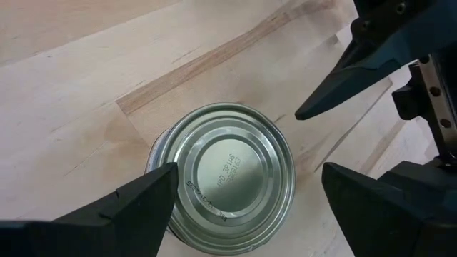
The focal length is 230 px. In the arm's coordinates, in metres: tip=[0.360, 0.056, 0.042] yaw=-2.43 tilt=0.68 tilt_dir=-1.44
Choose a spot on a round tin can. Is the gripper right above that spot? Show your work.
Round tin can: at (224, 143)
Going straight down, the gripper lands at: (237, 172)
Offset right in the picture ≈ -0.007 m
Offset up in the picture ≈ 0.015 m
Picture right, in the arm's axes = (cos(yaw), sin(yaw)) = (cos(-2.43), sin(-2.43)) = (-0.757, -0.653)
Picture up, in the arm's axes = (-sin(yaw), cos(yaw)) = (0.653, -0.757)
Move = offset right × picture right + offset up × picture up = -0.007 × (-0.757, -0.653) + 0.015 × (0.653, -0.757) = (0.015, -0.007) m
Goal = tip + move = (0.360, 0.056) + (0.015, -0.007) = (0.375, 0.049) m
Length of the move = √(0.015² + (-0.007)²) = 0.017 m
Lined up (within 0.02 m)? 0.017 < 0.02, so yes
